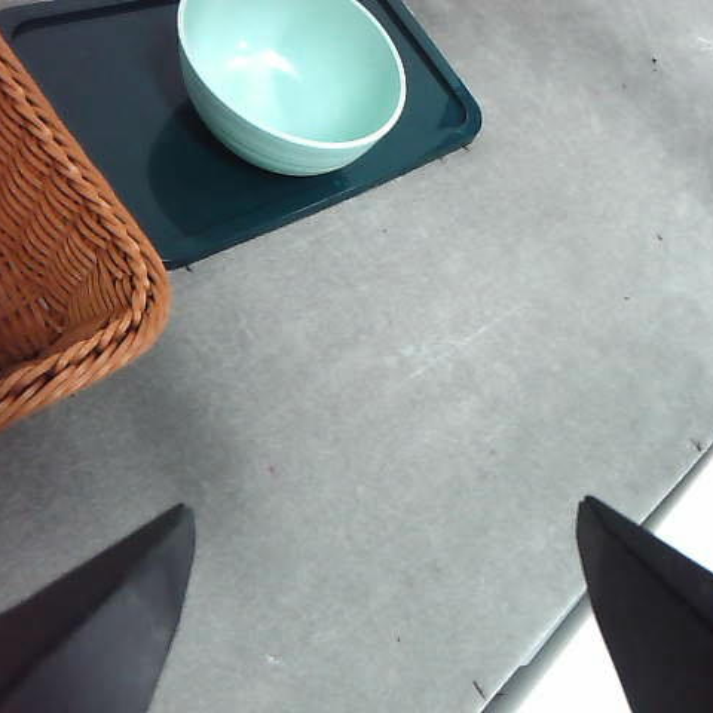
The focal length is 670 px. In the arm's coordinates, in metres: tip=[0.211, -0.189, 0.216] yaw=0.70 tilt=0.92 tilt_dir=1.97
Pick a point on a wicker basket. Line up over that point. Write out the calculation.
Wicker basket: pixel (48, 282)
Where the gripper would land: (227, 642)
Gap right in the picture: about -0.096 m
Gap up in the picture: about 0.137 m
Picture right, in the arm's axes = (cos(yaw), sin(yaw)) = (cos(0.70), sin(0.70)) = (0.765, 0.644)
Picture up, in the arm's axes = (-sin(yaw), cos(yaw)) = (-0.644, 0.765)
Move = gap right * picture right + gap up * picture up = -0.096 * (0.765, 0.644) + 0.137 * (-0.644, 0.765) = (-0.162, 0.043) m
New position = tip + move = (0.211, -0.189) + (-0.162, 0.043) = (0.049, -0.146) m
Distance to move = sqrt((-0.162)^2 + 0.043^2) = 0.168 m
Lined up before the move (within 0.02 m)? 0.168 >= 0.02, so no
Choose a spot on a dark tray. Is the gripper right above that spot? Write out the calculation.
Dark tray: pixel (101, 58)
Where the gripper would land: (227, 642)
Gap right in the picture: about -0.102 m
Gap up in the picture: about 0.287 m
Picture right, in the arm's axes = (cos(yaw), sin(yaw)) = (cos(0.70), sin(0.70)) = (0.765, 0.644)
Picture up, in the arm's axes = (-sin(yaw), cos(yaw)) = (-0.644, 0.765)
Move = gap right * picture right + gap up * picture up = -0.102 * (0.765, 0.644) + 0.287 * (-0.644, 0.765) = (-0.263, 0.154) m
New position = tip + move = (0.211, -0.189) + (-0.263, 0.154) = (-0.052, -0.035) m
Distance to move = sqrt((-0.263)^2 + 0.154^2) = 0.305 m
Lined up (within 0.02 m)? 0.305 >= 0.02, so no
